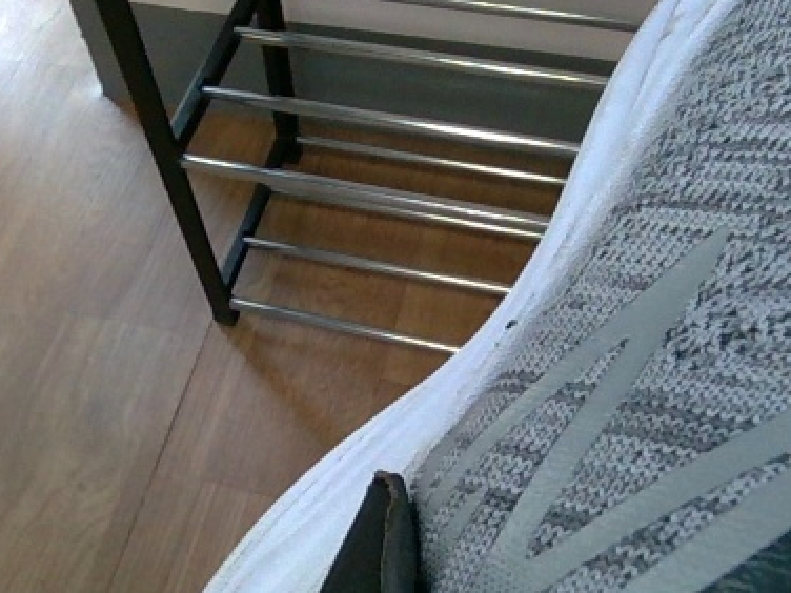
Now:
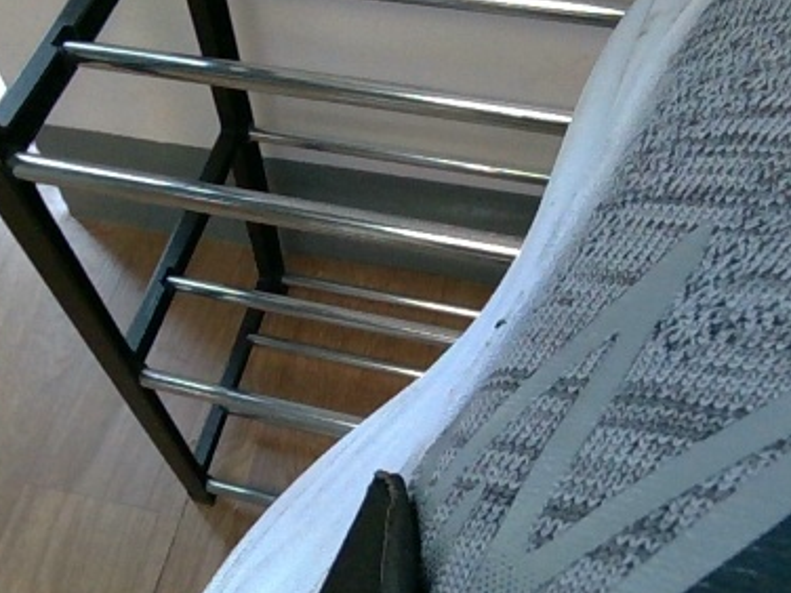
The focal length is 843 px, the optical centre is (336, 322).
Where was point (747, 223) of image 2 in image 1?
moved
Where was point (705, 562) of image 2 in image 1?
on the gripper
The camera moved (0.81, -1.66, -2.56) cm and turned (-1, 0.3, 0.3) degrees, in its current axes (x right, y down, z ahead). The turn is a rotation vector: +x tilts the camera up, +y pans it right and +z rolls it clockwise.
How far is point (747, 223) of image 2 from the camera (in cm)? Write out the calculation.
Same point in image 1: it moved, so can't triangulate
Depth ≈ 9.0 cm
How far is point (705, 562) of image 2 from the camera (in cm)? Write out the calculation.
Same point in image 1: it moves with the camera, so can't triangulate
Depth ≈ 6.5 cm
